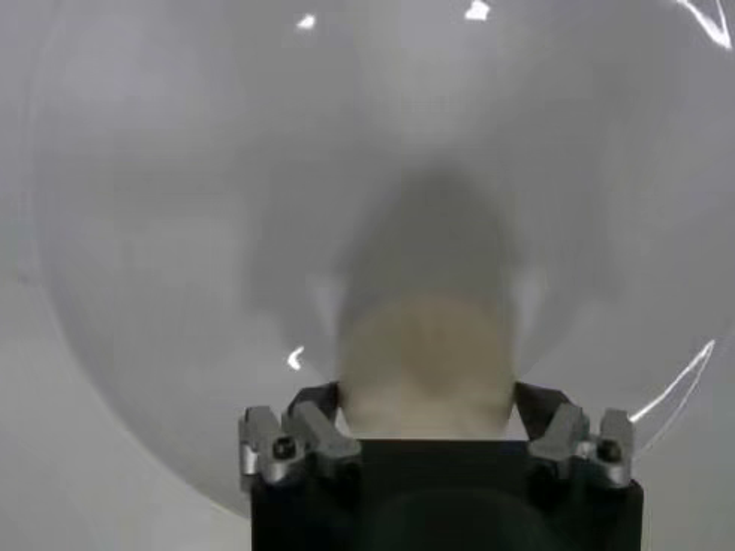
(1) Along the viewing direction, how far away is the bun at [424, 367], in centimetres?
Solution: 23.1 cm.
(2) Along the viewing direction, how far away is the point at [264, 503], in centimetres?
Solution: 14.2 cm.
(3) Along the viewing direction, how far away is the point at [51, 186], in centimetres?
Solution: 21.5 cm.
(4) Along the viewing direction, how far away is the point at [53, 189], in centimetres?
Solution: 21.5 cm.
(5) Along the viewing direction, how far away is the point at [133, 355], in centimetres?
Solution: 22.7 cm.
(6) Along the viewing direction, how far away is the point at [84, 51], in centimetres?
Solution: 21.1 cm.
